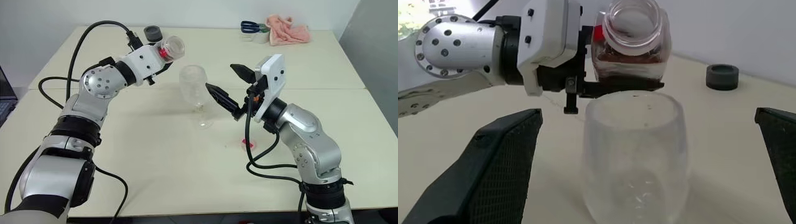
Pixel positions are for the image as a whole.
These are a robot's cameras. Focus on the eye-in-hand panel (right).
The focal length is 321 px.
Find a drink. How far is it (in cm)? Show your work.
Position in the image: (629, 61)
Edge pixels: (593, 37), (670, 37)
Size in the image = 670 - 593 = 77 px
Physical size ≈ 5.5 cm
Depth = focal length * physical size / size in the image = 321 * 5.5 / 77 = 22.9 cm
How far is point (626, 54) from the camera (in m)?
0.219
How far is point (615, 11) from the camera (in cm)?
21.8
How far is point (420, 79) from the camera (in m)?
0.249
